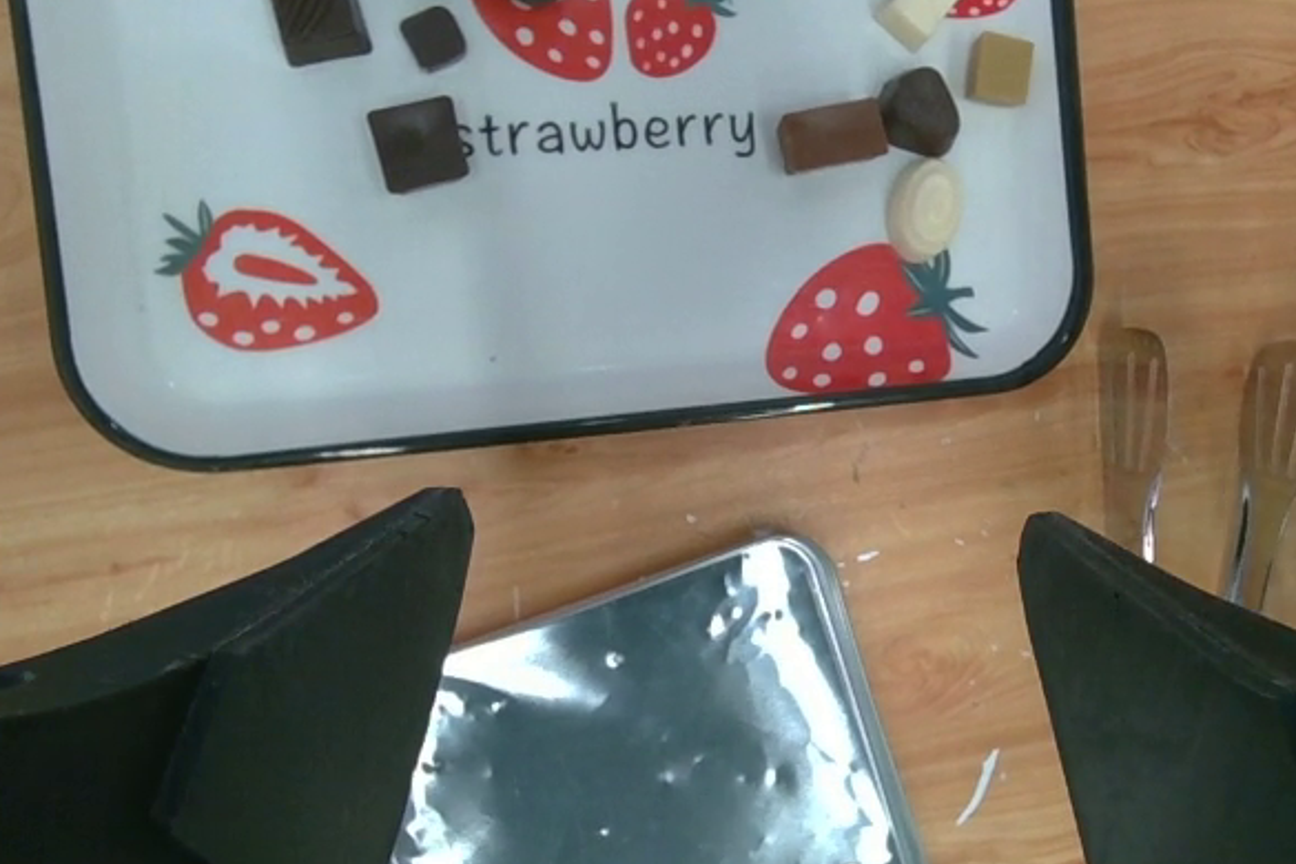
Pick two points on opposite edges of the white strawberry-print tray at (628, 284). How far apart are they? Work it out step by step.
Physical size: about 36.1 cm
Edge pixels: (35, 171), (1076, 97)
Size in the image = sqrt((1076 - 35)^2 + (171 - 97)^2) = 1044 px
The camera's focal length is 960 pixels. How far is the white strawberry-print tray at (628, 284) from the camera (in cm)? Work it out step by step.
Distance = focal length * physical size / size in the image = 960 * 36.1 / 1044 = 33.2 cm
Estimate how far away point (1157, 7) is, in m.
0.386
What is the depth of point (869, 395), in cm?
35.3
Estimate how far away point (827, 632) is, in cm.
36.0
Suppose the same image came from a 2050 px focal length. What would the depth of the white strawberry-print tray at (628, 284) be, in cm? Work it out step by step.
Distance = focal length * physical size / size in the image = 2050 * 36.1 / 1044 = 70.9 cm
